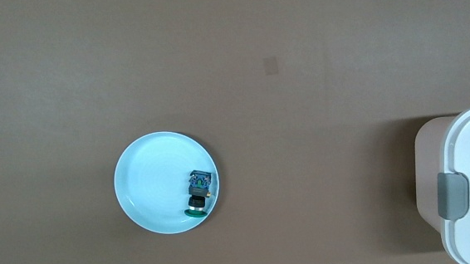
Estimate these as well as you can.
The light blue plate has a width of 182 millimeters.
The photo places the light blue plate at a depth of 579 millimeters.
